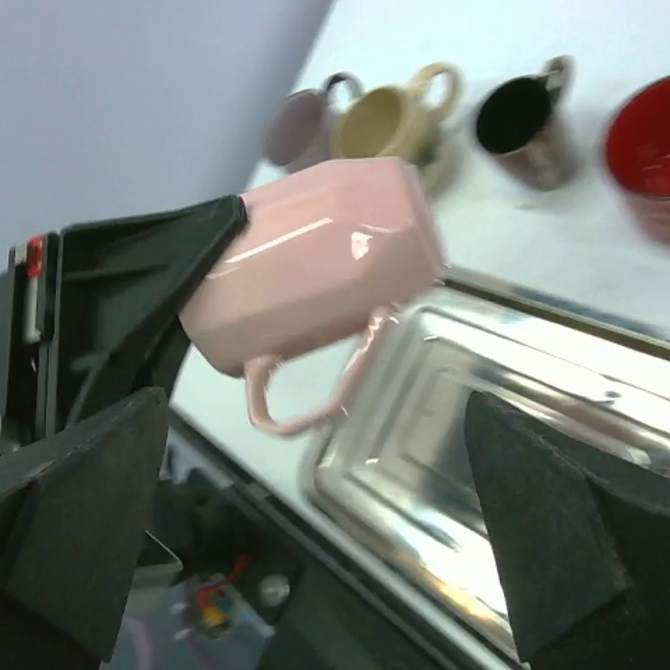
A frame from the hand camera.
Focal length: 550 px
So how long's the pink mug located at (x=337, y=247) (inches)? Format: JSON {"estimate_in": 4.7}
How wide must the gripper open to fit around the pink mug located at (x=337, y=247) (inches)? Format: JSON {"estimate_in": 2.8}
